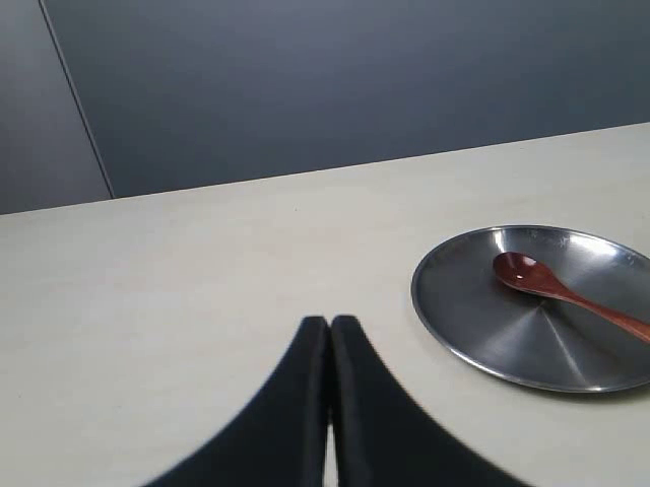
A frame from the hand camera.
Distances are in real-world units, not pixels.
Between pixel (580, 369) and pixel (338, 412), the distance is 30.2 centimetres.
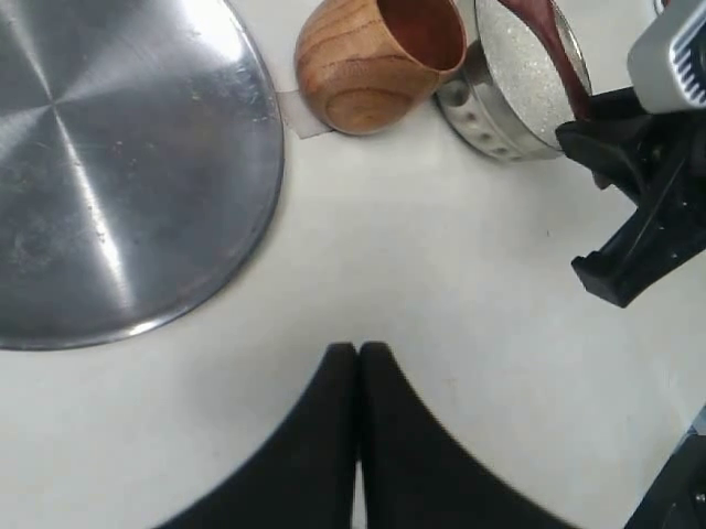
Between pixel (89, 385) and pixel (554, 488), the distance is 30.5 centimetres.
